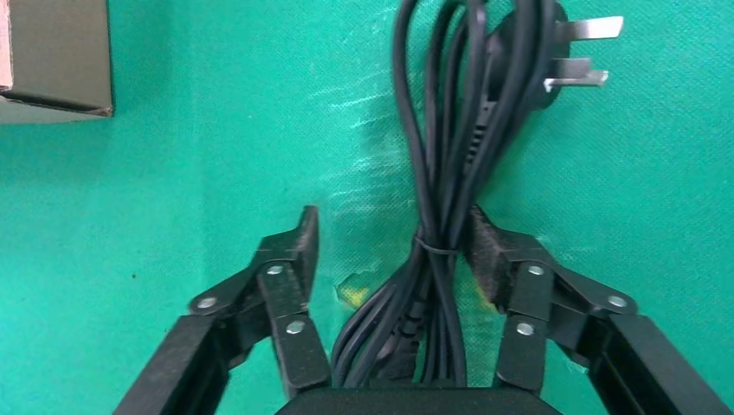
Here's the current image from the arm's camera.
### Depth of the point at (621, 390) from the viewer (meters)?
It's about 0.090 m away.

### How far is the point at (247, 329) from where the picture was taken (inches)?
4.4 in, roughly.

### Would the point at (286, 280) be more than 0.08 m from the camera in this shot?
Yes.

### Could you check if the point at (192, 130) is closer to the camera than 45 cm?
Yes.

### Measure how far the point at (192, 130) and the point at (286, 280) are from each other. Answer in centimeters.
They're about 12.4 cm apart.

